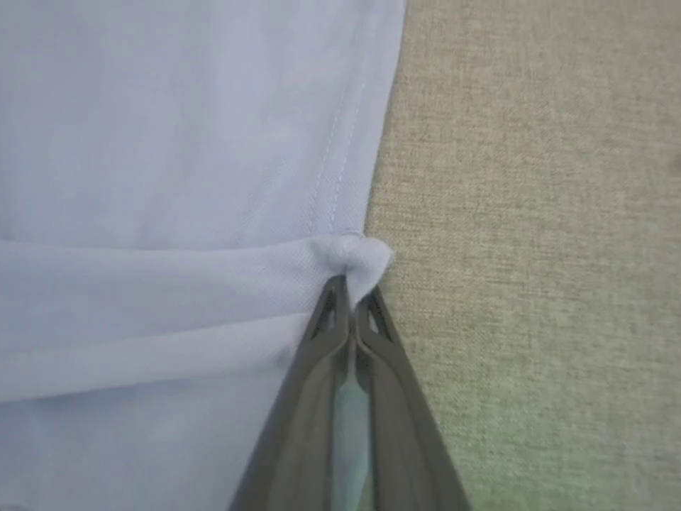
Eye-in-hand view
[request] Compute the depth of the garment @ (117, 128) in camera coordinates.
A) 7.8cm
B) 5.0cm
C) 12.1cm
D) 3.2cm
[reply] C)
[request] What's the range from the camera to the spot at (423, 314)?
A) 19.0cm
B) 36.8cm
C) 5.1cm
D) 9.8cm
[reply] D)
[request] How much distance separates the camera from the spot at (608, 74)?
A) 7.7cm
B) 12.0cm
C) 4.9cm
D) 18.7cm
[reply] B)
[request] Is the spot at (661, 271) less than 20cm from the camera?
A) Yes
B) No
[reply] A)
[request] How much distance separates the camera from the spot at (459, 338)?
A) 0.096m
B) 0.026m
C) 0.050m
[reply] A)
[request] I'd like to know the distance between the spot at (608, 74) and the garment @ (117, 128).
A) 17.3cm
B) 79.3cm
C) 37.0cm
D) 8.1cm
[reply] A)
